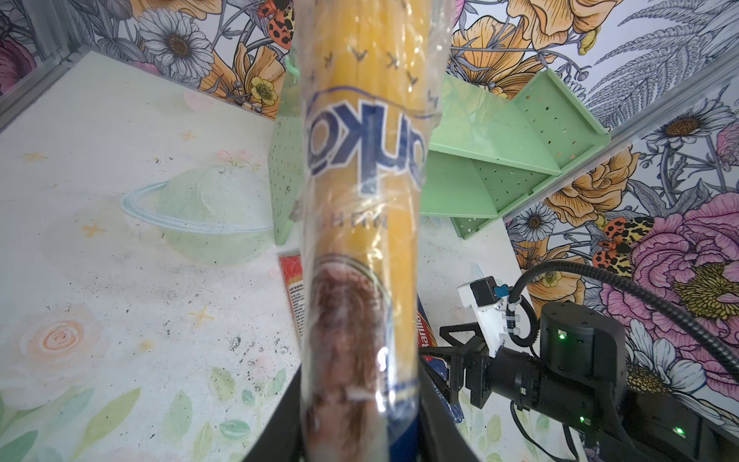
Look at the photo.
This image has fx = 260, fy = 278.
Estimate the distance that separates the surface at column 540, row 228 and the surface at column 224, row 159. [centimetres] 90.0 centimetres
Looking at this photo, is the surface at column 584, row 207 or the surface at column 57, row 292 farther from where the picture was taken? the surface at column 584, row 207
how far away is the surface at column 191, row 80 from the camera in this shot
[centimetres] 57.2 centimetres
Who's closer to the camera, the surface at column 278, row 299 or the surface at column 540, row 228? the surface at column 278, row 299
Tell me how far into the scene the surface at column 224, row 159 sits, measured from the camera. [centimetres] 50.7 centimetres
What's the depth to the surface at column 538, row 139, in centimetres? 54.3 centimetres
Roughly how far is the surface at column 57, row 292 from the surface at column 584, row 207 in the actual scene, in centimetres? 108.0 centimetres
